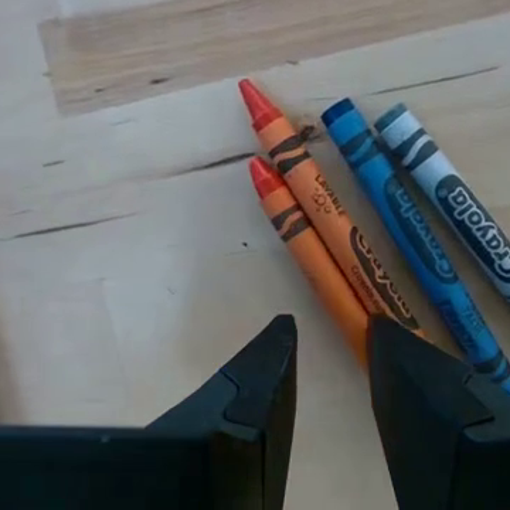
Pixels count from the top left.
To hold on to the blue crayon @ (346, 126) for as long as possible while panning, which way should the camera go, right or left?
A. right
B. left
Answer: A.
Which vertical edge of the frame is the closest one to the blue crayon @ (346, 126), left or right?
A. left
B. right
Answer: B.
